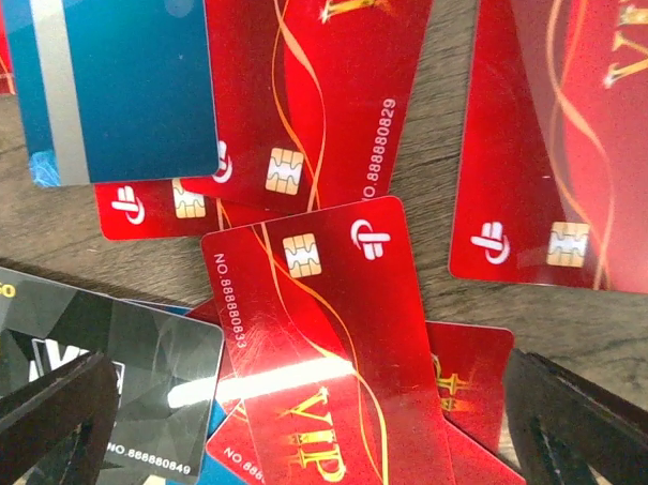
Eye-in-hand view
Operator: Moving a pointer leftward across the image, is the red VIP credit card at pixel (334, 372) reached after the blue VIP card at pixel (108, 46)?
Robot: no
Operator: From the camera, which is not to the right of the other, the red VIP credit card at pixel (334, 372) or the black VIP card at pixel (28, 324)?
Robot: the black VIP card
Operator: Which half of the frame is the worse place to drop a tool that must not touch the black VIP card at pixel (28, 324), right or left?
Robot: left
Operator: To crop the blue VIP card at pixel (108, 46) out of the photo while keeping the black VIP card at pixel (28, 324), which edge should you trim from: bottom or top?
Robot: top
